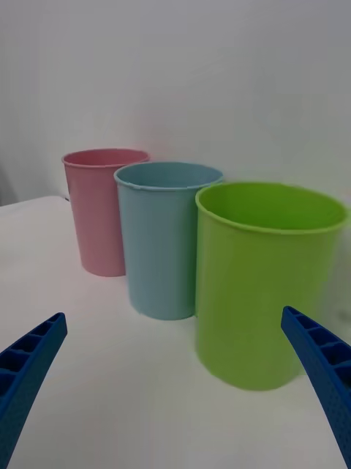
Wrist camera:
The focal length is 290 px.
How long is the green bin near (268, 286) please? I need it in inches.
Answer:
close to 10.4 inches
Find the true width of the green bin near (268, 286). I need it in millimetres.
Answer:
143 millimetres
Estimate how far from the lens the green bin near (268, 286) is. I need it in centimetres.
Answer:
Around 28.5 centimetres.
